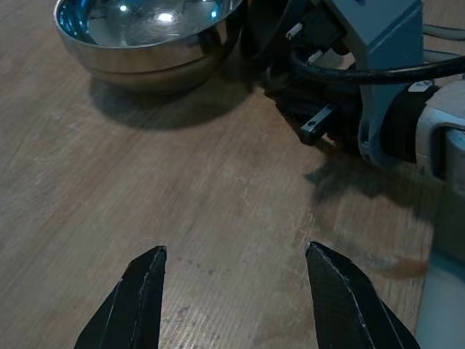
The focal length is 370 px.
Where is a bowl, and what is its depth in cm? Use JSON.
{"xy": [148, 35], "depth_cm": 35.8}
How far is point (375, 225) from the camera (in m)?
0.249
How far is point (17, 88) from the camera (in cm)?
35.4
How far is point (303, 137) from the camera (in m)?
0.248
